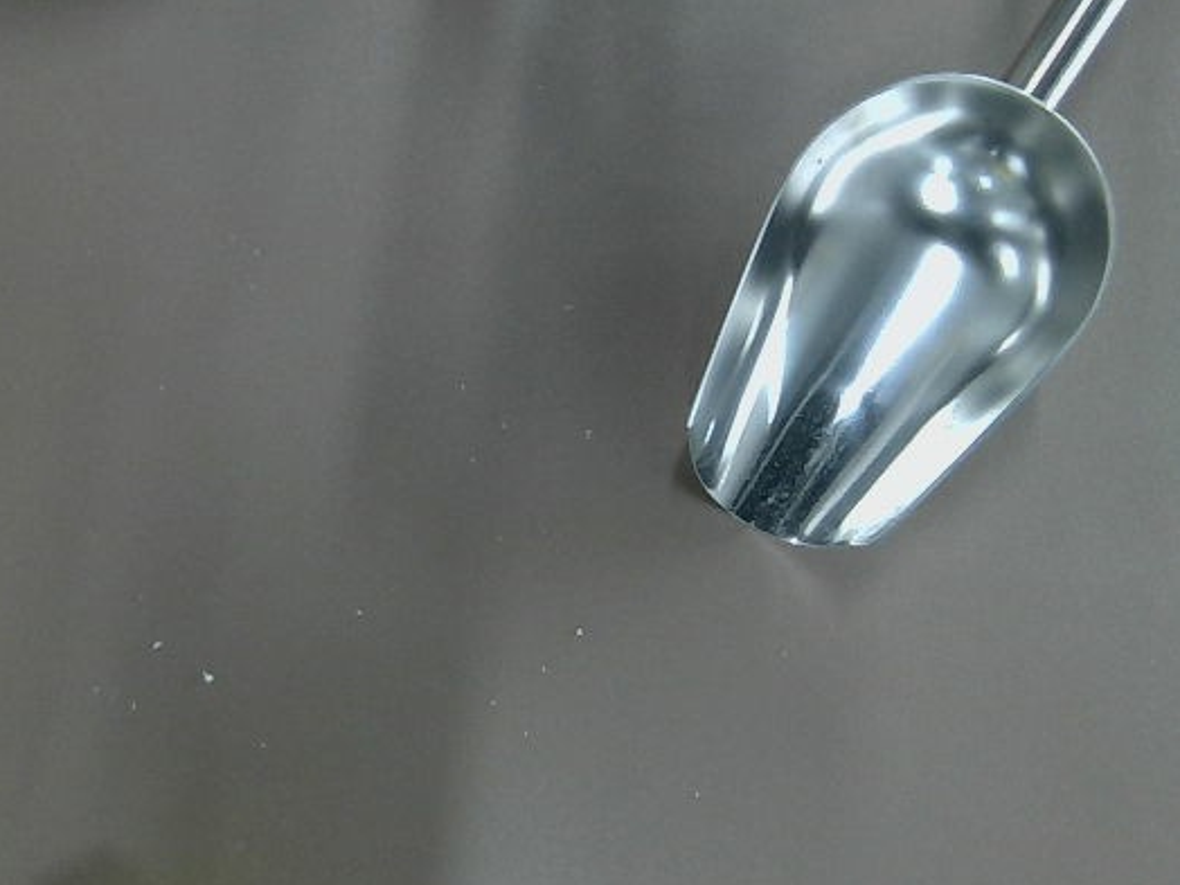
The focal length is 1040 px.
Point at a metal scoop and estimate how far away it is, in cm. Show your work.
Position in the image: (901, 314)
Opposite edges: (863, 102), (1087, 321)
Span in the image = √((1087 − 863)² + (321 − 102)²) = 313 px
Real span ≈ 9.1 cm
Depth = focal length × real span ÷ span in the image = 1040 × 9.1 ÷ 313 = 30.2 cm
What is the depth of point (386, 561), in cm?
33.1
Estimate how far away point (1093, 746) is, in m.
0.322
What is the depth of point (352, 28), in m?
0.355
